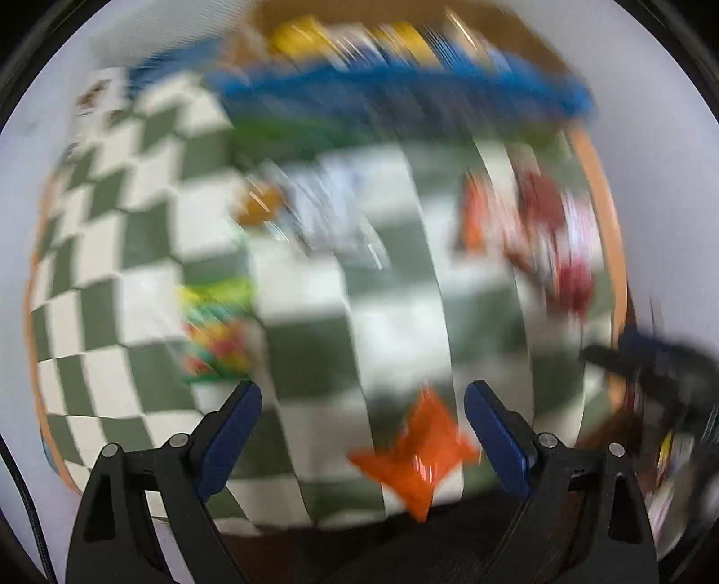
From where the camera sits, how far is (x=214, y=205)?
0.218 meters

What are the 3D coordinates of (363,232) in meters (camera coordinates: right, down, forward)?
(0.004, -0.052, 0.220)

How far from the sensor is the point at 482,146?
0.232 metres

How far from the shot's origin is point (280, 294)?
0.216 metres

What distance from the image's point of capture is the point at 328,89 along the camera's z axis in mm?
131

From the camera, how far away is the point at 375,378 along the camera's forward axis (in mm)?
218

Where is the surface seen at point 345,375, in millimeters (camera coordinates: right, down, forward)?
(-11, 64, 217)

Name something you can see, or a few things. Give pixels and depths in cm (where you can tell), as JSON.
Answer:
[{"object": "orange packet", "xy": [416, 454]}, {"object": "multicoloured packet", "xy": [216, 328], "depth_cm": 21.1}, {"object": "blue box", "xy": [405, 86], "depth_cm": 13.4}, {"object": "green-and-white checkered cloth", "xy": [148, 252], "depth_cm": 20.9}, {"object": "clear packet", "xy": [324, 211]}]

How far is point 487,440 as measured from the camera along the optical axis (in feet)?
0.275

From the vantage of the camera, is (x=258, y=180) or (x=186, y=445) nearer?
(x=186, y=445)

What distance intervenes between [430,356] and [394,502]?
15.8cm

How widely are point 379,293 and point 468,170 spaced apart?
0.149 metres

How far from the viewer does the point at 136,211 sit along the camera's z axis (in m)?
0.208

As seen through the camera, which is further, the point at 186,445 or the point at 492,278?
the point at 492,278

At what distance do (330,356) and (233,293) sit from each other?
9.7 centimetres

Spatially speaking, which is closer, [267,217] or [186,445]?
[186,445]

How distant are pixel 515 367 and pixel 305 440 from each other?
0.206 meters

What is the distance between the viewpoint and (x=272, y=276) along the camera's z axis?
0.712ft
